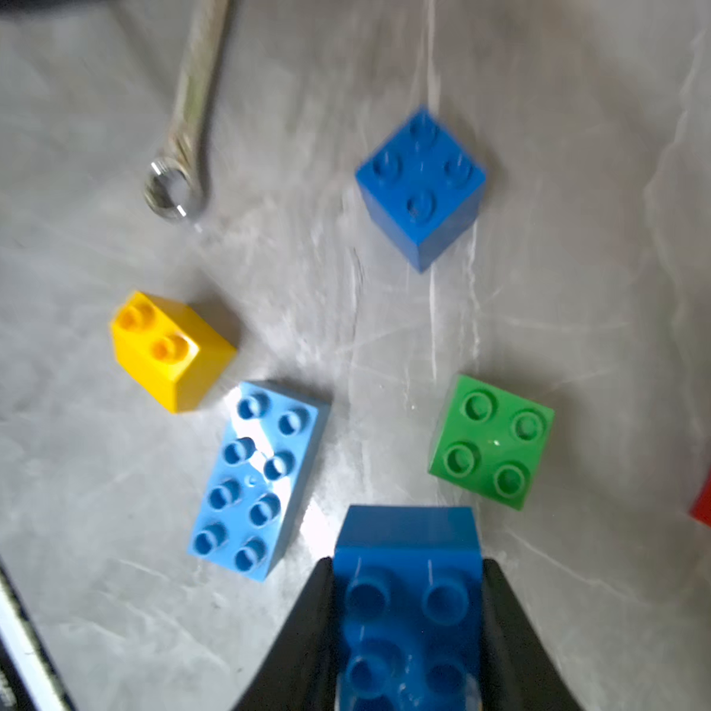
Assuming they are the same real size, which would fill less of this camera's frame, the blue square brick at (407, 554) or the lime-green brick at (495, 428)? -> the lime-green brick
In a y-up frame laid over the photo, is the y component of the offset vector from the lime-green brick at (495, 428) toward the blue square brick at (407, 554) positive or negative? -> negative
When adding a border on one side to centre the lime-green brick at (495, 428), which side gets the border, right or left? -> right
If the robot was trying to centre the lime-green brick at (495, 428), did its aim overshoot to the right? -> no
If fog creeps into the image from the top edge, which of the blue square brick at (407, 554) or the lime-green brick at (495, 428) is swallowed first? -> the lime-green brick
